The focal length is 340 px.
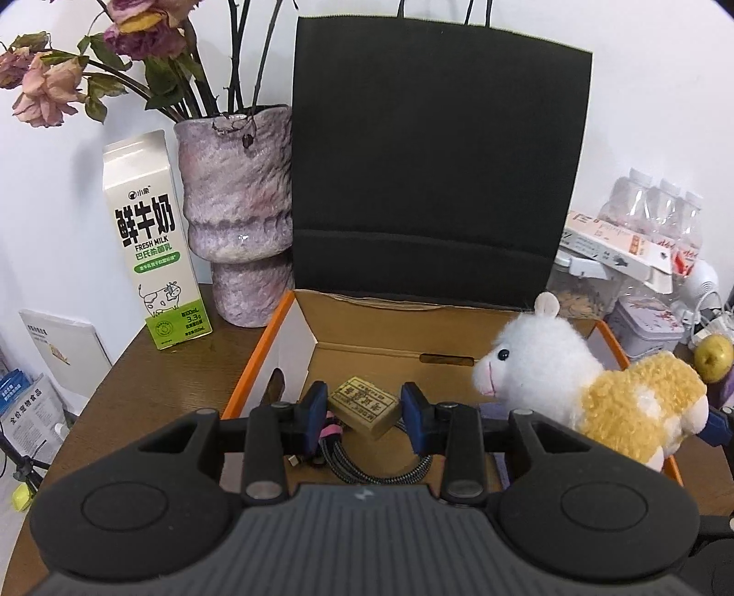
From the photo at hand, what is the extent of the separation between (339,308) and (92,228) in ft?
1.65

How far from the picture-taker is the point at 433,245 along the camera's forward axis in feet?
1.01

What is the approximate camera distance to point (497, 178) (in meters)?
0.26

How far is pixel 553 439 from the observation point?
0.08 meters

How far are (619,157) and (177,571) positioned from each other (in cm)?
51.5

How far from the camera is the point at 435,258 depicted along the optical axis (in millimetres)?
315

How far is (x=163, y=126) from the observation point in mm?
361

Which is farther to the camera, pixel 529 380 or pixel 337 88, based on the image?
pixel 337 88

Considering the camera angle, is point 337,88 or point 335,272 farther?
point 335,272

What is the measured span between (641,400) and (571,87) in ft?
0.80

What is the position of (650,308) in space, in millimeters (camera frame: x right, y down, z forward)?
(383, 4, 343)

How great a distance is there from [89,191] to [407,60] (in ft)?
1.78

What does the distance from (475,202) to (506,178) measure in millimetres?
36

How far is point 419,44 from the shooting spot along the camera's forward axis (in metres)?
0.21

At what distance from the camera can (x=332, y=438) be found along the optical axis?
9.90 inches

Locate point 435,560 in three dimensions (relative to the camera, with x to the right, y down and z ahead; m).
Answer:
(0.011, 0.039, 0.041)

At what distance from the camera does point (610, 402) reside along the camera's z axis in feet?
0.37

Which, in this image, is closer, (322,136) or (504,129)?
(504,129)

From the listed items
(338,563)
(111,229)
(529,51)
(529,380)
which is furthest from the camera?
(111,229)

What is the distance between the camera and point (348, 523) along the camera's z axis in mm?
50

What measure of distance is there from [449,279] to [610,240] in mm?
184

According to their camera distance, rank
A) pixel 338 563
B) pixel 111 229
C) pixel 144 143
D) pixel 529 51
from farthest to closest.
1. pixel 111 229
2. pixel 144 143
3. pixel 529 51
4. pixel 338 563

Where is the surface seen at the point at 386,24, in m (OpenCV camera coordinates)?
(0.016, -0.226, 0.207)
